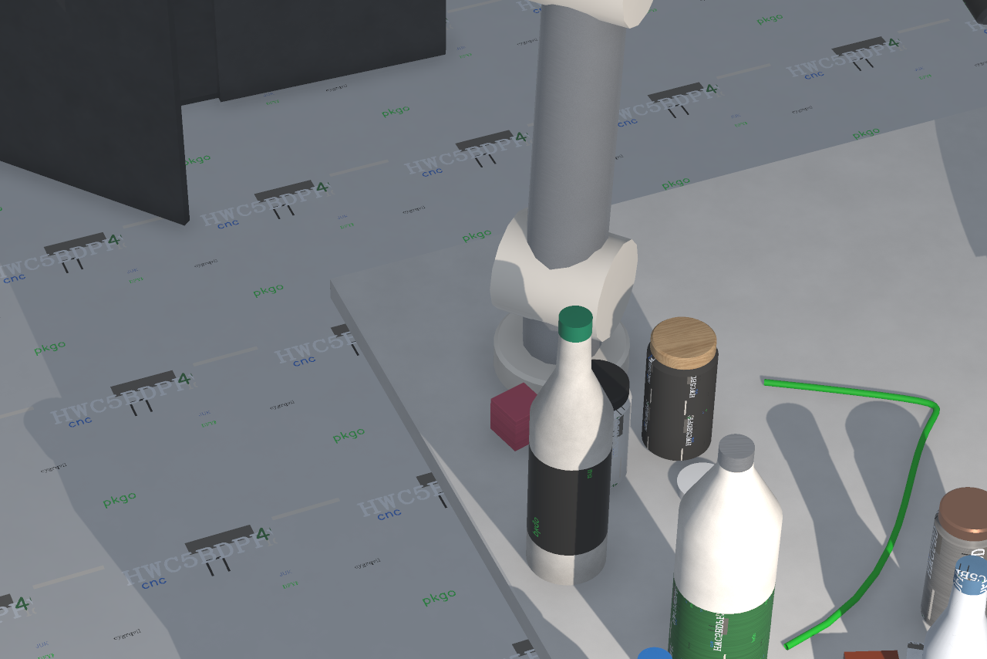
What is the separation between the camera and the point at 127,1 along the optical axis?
12.681ft

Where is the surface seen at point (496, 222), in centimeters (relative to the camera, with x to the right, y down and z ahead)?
(0.4, -15.3, 410.4)

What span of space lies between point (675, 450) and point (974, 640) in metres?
0.462

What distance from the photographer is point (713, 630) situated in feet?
8.074

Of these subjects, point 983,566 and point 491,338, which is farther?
point 491,338

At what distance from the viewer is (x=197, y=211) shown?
4115mm

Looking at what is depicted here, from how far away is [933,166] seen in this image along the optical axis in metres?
3.159

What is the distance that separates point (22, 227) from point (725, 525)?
192.8 centimetres

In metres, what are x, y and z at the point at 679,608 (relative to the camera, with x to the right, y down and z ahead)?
(0.161, 0.241, 2.475)

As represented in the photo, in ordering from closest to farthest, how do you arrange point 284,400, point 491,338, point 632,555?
point 632,555 < point 491,338 < point 284,400

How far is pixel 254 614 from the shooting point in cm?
353.1

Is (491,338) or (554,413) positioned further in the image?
(491,338)

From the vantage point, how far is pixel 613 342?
2.883 metres

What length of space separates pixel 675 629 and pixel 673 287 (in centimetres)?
58.8

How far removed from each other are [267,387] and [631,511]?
3.849 feet

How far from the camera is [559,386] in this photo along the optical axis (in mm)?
2545

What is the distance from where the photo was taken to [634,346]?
2932 mm
